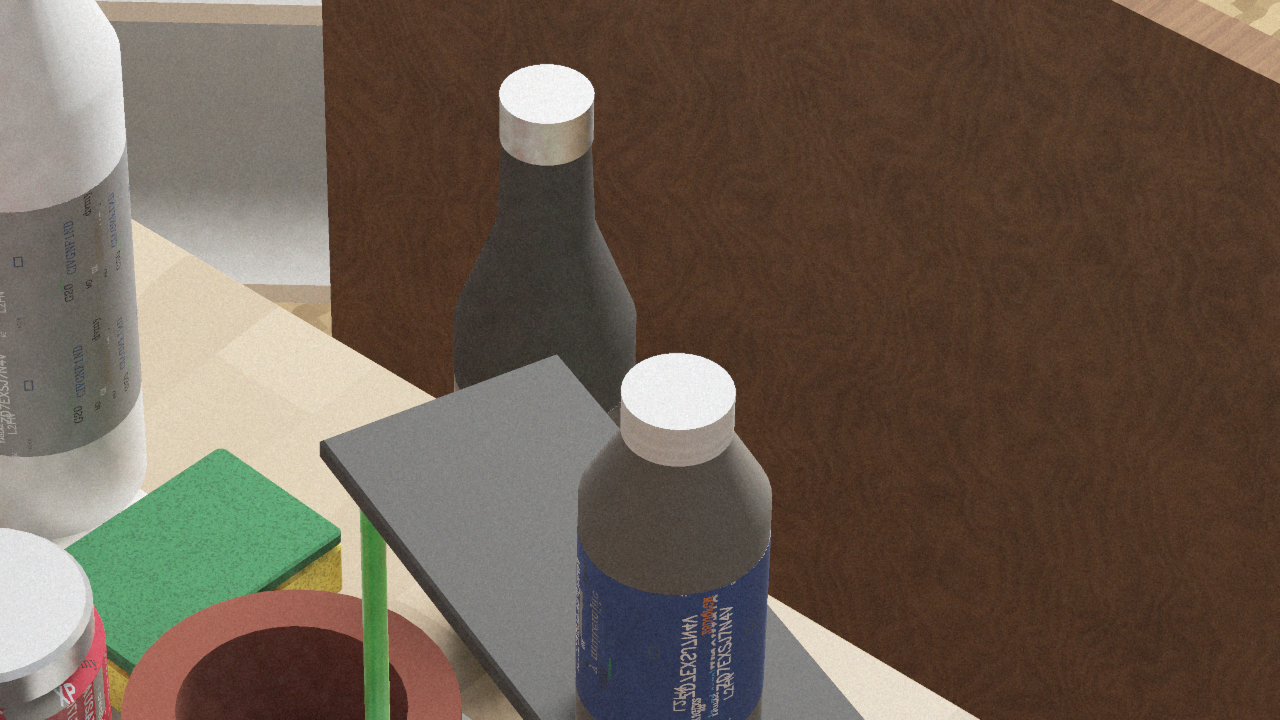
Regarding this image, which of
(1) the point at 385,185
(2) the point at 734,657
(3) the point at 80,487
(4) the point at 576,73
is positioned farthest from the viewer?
(1) the point at 385,185

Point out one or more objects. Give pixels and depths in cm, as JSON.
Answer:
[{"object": "bottle", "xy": [672, 555], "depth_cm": 130.9}]

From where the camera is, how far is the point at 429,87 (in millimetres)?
2034

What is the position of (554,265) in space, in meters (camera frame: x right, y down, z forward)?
(-0.027, -0.030, 1.599)

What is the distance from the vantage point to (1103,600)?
1.917m

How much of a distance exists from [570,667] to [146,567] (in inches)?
13.18

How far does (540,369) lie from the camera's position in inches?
58.76

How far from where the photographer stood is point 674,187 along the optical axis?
1.961 m

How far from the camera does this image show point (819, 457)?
1989mm

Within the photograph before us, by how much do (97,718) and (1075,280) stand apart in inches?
18.32

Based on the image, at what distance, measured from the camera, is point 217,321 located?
6.035ft

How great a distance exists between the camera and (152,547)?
5.596 ft

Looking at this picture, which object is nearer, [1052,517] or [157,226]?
[1052,517]

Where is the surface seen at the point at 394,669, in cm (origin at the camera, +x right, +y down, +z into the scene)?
(-8.1, 10.2, 163.9)

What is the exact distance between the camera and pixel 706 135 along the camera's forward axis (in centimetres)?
193.1

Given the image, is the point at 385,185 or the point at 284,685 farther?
the point at 385,185

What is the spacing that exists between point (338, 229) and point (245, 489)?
0.413 metres

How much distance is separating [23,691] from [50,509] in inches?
9.74
